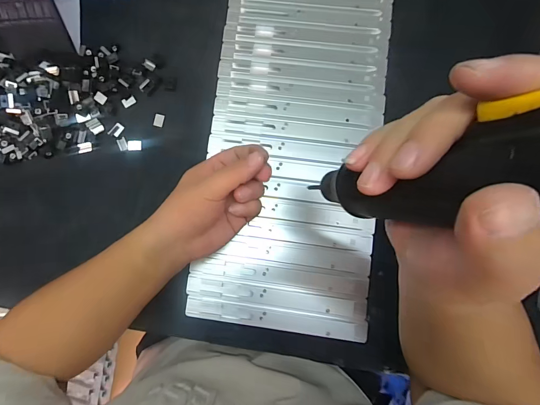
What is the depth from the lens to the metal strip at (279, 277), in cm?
38.3
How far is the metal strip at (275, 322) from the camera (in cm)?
37.7
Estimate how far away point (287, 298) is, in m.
0.377
